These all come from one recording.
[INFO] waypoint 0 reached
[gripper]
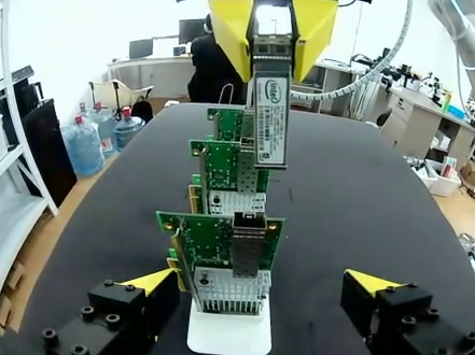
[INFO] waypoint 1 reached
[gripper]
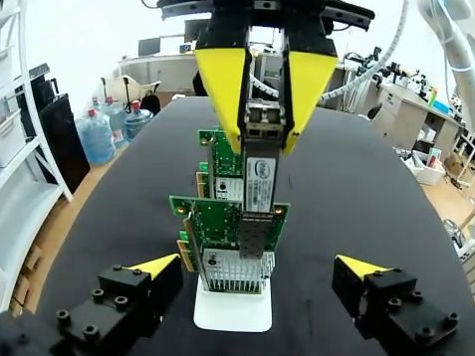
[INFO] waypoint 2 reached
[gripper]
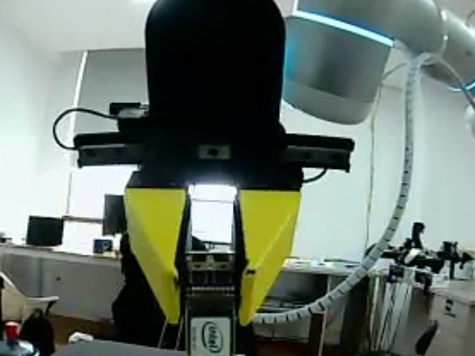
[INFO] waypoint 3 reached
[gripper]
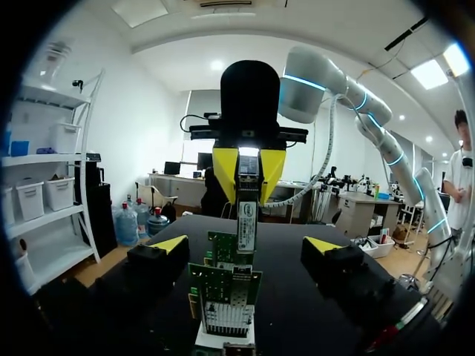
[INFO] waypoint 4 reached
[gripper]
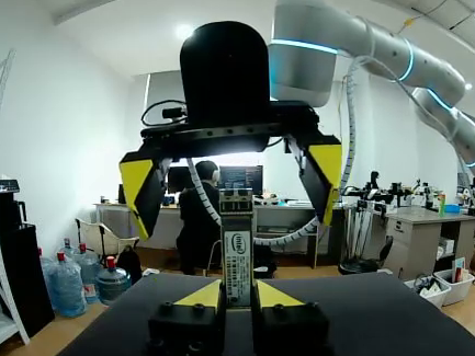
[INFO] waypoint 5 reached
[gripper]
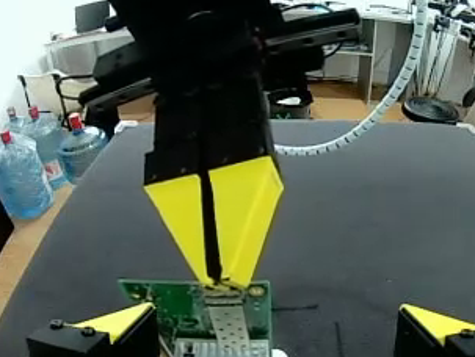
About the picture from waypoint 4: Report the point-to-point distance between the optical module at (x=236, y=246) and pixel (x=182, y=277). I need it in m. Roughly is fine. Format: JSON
{"estimate_m": 0.5}

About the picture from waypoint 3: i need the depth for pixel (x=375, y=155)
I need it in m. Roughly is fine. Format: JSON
{"estimate_m": 2.4}

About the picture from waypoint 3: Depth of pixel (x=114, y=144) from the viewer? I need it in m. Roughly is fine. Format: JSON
{"estimate_m": 1.5}

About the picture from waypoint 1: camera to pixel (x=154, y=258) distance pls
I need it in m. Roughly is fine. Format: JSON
{"estimate_m": 0.2}

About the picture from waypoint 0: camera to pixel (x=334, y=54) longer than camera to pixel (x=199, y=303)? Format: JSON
{"estimate": true}

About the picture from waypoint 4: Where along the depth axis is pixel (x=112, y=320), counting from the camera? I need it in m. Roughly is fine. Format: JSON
{"estimate_m": 0.3}

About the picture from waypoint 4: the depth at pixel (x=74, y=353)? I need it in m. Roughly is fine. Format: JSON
{"estimate_m": 0.2}

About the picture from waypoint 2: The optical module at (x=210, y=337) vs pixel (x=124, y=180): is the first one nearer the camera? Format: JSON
{"estimate": true}

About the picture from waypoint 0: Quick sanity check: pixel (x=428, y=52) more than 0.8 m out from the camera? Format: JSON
{"estimate": true}

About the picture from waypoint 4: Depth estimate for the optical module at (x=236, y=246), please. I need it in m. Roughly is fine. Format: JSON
{"estimate_m": 0.1}

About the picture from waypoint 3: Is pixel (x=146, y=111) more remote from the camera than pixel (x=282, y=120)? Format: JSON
{"estimate": false}

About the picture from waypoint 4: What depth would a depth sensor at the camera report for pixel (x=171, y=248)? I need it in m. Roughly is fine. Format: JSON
{"estimate_m": 3.0}

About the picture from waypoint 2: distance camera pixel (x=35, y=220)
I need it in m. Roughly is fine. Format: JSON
{"estimate_m": 2.4}

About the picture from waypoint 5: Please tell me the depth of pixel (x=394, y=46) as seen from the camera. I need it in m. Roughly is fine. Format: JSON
{"estimate_m": 2.4}

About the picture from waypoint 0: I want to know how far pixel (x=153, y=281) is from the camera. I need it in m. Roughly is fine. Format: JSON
{"estimate_m": 0.1}

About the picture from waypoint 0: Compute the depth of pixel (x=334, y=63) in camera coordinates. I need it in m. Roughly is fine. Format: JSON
{"estimate_m": 2.2}

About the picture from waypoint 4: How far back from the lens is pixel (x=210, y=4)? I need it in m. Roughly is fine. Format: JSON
{"estimate_m": 1.6}

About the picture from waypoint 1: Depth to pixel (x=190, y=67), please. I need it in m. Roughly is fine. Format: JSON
{"estimate_m": 2.7}

